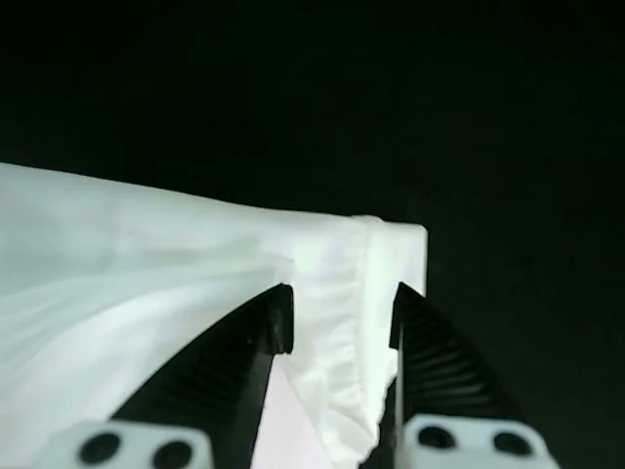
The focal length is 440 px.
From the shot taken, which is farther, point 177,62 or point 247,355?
point 177,62

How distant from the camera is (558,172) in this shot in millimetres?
196

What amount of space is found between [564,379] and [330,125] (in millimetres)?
161

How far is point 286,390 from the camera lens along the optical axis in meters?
0.186

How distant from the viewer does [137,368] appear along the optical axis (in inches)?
6.91

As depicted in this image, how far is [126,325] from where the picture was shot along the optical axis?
173 millimetres

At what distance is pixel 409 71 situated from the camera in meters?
0.183

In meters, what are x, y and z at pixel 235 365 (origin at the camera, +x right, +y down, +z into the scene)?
(-0.019, 0.029, 0.097)

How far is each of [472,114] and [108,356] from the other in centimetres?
17.8

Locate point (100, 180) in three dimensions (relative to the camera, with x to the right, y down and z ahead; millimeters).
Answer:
(-85, -21, 168)

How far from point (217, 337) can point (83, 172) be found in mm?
104

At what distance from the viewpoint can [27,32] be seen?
0.162 m

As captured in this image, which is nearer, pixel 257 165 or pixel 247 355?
pixel 247 355

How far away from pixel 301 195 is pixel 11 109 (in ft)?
0.371

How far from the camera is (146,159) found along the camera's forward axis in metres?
0.173

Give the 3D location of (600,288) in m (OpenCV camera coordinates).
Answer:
(0.129, 0.025, 0.206)

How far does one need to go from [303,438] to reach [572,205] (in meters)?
0.158

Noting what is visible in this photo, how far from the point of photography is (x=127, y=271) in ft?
0.562

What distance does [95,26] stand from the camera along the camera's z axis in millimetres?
165
